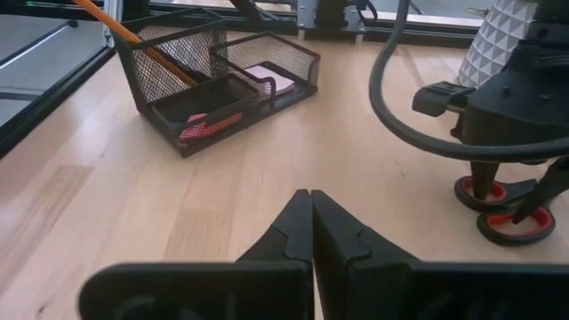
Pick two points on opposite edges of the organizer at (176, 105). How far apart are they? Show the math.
Actual span ~ 14.5 cm
Opposite edges: (156, 16), (216, 141)
Span in pixels = sqrt((216 - 156)**2 + (141 - 16)**2) = 139 px
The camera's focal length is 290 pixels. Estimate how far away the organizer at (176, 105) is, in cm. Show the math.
Distance from the camera = focal length * actual span / span in pixels = 290 * 14.5 / 139 = 30.3 cm
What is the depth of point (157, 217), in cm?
23.9
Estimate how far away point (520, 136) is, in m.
0.178
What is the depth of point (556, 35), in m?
0.186
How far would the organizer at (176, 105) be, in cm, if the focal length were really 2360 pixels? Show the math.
Distance from the camera = focal length * actual span / span in pixels = 2360 * 14.5 / 139 = 246.2 cm
